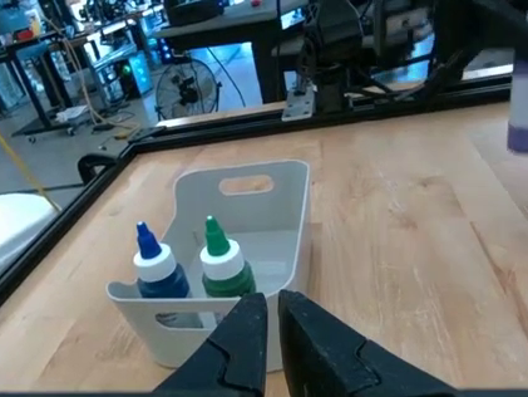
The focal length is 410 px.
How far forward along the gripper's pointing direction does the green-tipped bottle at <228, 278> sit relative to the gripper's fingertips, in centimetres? 14.1 centimetres in the pointing direction.
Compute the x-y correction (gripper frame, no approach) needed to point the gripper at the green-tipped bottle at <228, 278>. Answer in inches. The gripper should go 0.5 inches to the left and 2.5 inches down.
